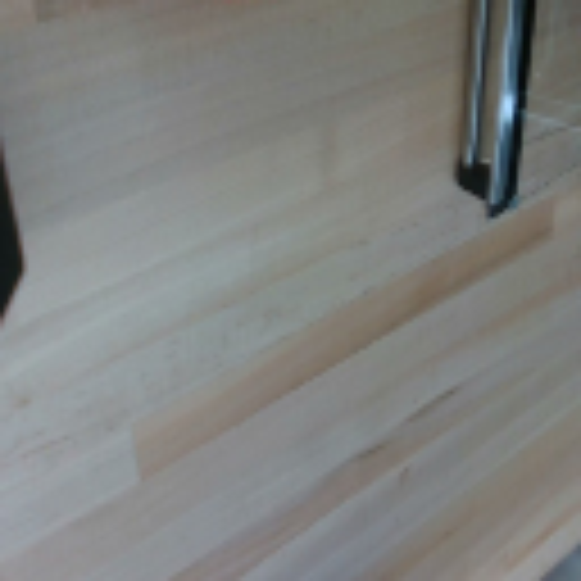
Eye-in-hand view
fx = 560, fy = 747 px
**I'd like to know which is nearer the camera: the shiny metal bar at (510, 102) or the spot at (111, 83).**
the spot at (111, 83)

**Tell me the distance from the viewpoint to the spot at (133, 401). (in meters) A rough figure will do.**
0.36 m

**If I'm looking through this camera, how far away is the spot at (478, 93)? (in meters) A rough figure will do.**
0.42 m

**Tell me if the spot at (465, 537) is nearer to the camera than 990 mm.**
yep

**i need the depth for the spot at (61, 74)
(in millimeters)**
290 mm

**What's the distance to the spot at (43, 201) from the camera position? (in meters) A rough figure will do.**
0.30 m

